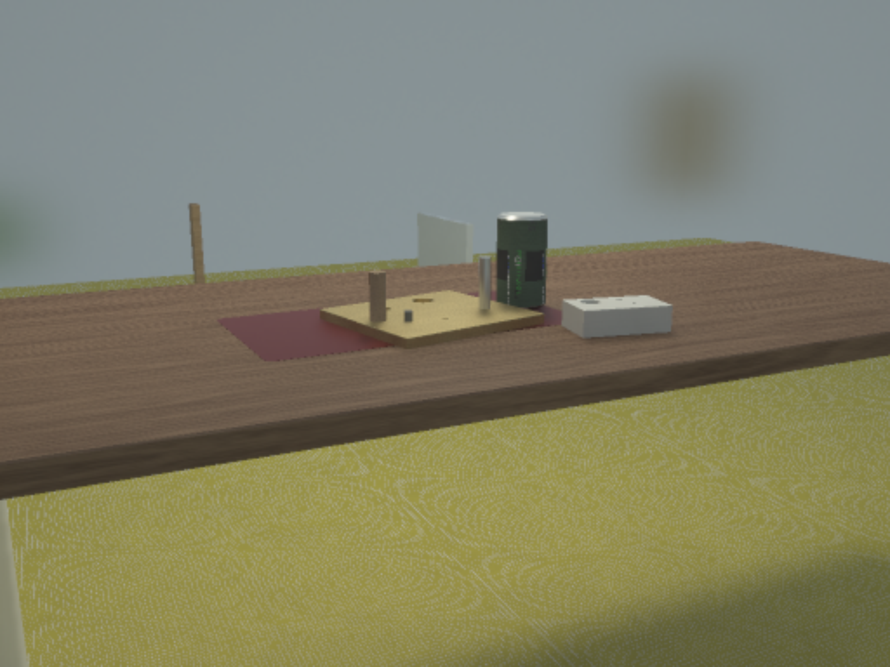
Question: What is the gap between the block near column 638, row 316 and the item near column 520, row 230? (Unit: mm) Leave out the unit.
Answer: 89

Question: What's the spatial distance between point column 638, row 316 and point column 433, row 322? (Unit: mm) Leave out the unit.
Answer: 237

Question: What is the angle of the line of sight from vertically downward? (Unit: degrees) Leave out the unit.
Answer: 76

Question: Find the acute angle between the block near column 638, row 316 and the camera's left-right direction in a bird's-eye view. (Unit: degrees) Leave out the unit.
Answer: 15

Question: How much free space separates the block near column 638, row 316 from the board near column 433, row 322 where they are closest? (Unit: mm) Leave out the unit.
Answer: 23

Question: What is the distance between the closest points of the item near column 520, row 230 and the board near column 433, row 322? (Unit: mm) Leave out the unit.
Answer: 14

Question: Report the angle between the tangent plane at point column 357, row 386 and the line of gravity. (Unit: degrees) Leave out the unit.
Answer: 90

